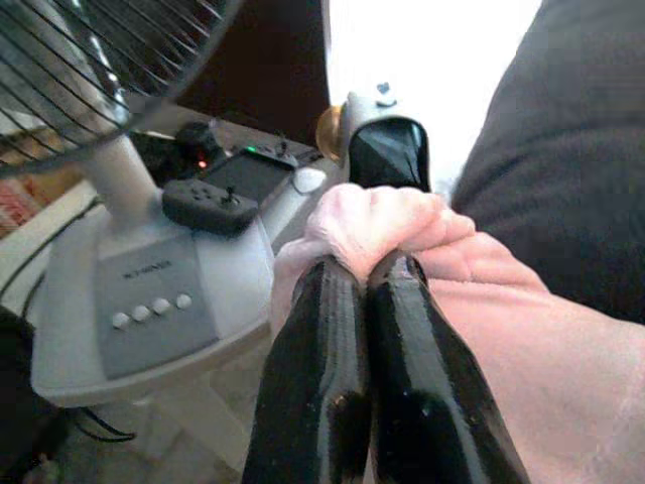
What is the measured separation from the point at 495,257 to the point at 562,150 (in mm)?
114

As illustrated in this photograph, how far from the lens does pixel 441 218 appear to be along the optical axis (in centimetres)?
12.7

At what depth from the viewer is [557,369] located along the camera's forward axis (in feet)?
0.341

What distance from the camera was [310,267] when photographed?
0.286 feet

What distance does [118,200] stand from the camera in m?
0.419

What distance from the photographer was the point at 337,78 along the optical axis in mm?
1015

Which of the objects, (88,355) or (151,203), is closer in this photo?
(88,355)

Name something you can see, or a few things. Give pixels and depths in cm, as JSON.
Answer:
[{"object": "remote", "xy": [207, 205], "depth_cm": 40.8}]

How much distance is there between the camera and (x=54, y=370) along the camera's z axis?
35.9 centimetres

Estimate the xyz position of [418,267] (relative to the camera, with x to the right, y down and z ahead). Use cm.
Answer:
(1.9, 0.6, 8.8)

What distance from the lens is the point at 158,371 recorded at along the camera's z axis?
346 mm

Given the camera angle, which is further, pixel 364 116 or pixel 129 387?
pixel 364 116

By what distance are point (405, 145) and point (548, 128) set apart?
2.333ft

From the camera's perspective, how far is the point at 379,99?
931 mm

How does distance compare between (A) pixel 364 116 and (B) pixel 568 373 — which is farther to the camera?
(A) pixel 364 116

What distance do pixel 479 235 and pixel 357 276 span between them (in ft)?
0.225

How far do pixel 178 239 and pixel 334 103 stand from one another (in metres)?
0.745

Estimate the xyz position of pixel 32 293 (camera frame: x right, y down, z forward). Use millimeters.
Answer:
(-343, 63, 466)
